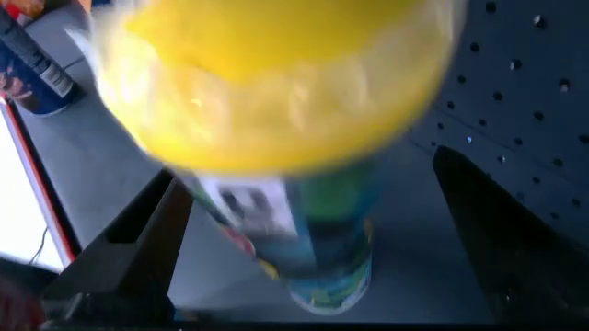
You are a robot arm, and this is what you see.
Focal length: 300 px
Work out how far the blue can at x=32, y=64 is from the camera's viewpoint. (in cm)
32.2
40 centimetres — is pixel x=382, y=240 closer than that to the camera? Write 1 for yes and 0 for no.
1
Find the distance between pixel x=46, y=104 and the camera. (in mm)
354
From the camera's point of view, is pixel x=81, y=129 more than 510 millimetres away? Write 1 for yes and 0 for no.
0
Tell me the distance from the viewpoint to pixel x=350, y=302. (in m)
0.203
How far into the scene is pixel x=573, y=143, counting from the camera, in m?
0.190
